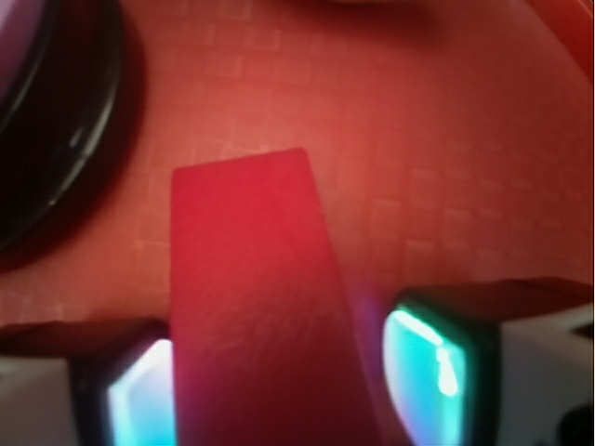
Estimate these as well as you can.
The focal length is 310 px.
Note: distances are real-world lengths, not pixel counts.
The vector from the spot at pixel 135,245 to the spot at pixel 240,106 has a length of 4.1 centimetres.
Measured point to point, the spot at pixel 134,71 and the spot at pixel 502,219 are 9.8 centimetres apart.
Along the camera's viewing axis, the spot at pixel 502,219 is 7.2 centimetres out.
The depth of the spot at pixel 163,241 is 6.8 centimetres.
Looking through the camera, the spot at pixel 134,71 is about 7.3 centimetres away.
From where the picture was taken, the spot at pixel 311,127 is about 7.3 centimetres away.
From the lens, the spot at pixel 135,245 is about 6.8 centimetres away.
